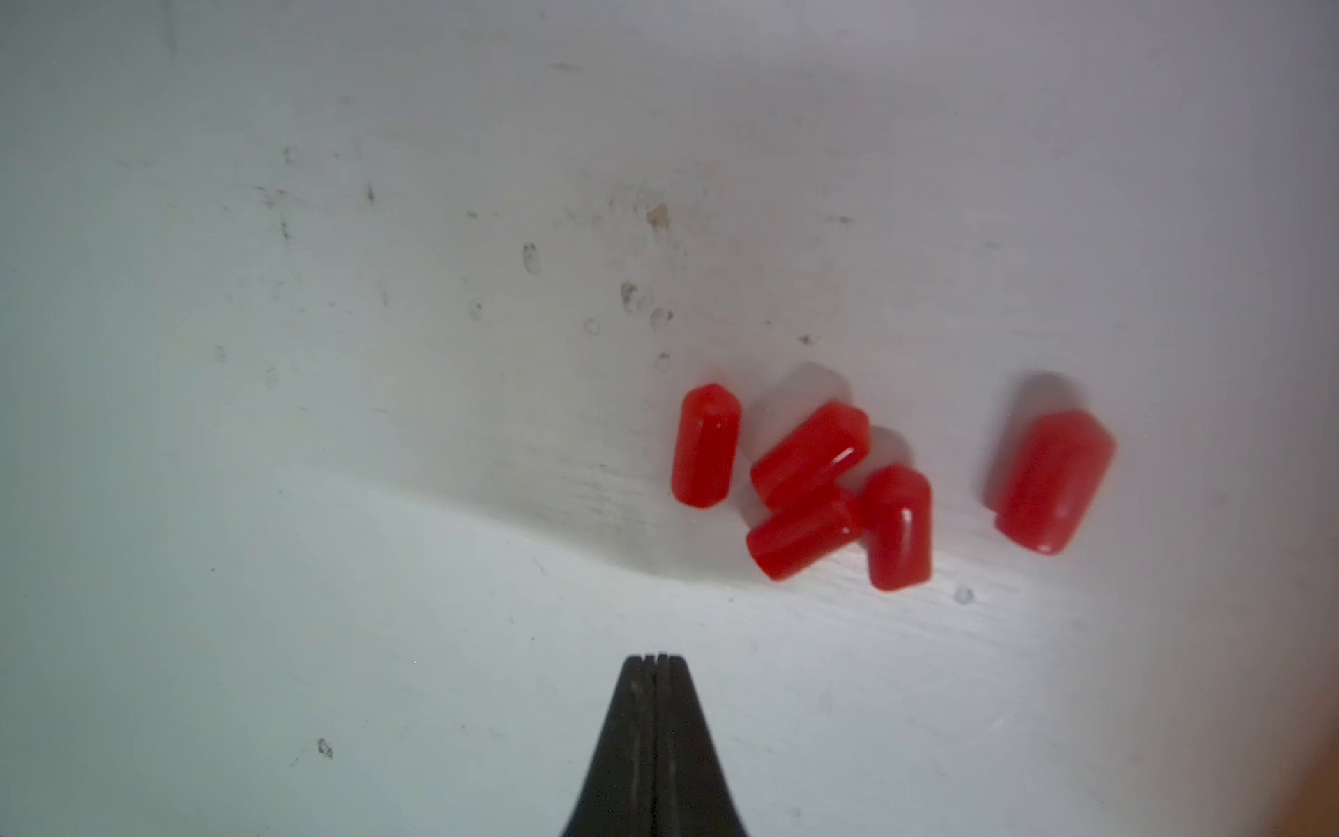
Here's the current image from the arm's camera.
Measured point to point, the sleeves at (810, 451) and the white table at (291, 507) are 137mm apart.
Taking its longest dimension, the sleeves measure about 25mm.
